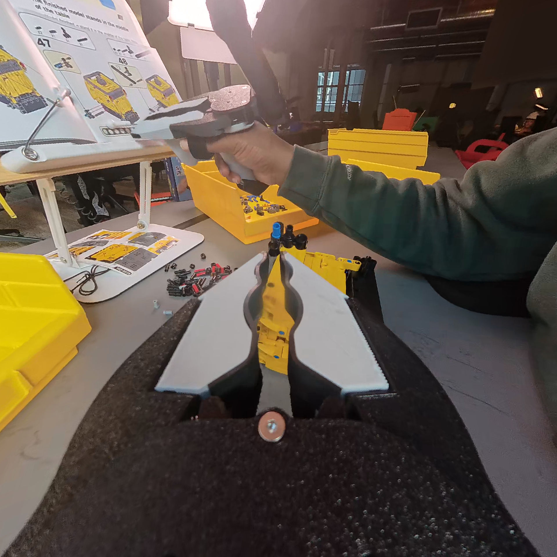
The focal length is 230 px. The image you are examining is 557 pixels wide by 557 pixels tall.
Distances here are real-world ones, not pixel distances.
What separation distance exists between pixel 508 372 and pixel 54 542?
0.32 metres

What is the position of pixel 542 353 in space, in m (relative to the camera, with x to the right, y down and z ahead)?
(0.276, 0.079, 0.245)

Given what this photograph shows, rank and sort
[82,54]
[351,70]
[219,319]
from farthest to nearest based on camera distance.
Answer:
[351,70] > [82,54] > [219,319]

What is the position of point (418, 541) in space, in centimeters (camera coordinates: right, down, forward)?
(2.3, 4.3, 3.8)

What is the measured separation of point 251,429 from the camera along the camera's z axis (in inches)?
2.04

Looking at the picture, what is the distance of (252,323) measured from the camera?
86 mm

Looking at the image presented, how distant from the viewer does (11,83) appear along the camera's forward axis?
21.6 cm

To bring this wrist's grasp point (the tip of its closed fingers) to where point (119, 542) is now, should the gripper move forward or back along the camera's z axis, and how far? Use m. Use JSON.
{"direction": "back", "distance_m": 0.115}

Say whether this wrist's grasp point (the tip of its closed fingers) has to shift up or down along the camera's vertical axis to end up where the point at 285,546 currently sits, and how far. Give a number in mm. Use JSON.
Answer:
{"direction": "down", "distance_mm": 57}

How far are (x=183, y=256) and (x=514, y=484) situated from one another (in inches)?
17.25

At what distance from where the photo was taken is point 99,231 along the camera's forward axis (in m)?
0.47

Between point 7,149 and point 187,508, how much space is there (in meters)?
0.32

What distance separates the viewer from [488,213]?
0.27 m

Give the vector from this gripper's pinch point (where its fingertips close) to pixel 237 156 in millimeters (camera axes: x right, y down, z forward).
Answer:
(-53, -142, 147)

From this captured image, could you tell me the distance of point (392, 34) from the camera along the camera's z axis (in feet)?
14.75

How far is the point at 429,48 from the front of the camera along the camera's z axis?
456.8cm

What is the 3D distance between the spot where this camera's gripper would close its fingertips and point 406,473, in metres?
0.12

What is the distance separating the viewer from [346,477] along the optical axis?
0.146ft

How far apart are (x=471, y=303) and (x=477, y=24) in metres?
7.10

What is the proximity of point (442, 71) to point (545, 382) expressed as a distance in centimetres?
655.0

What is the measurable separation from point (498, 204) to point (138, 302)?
1.449 ft

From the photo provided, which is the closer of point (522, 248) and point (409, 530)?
point (409, 530)

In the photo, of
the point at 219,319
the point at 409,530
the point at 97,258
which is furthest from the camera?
the point at 97,258

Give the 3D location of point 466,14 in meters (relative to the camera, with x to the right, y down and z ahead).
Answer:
(3.465, -4.855, 4.305)

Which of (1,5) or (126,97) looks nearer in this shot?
(1,5)

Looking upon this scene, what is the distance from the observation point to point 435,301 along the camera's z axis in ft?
1.03

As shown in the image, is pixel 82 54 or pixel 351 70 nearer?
pixel 82 54
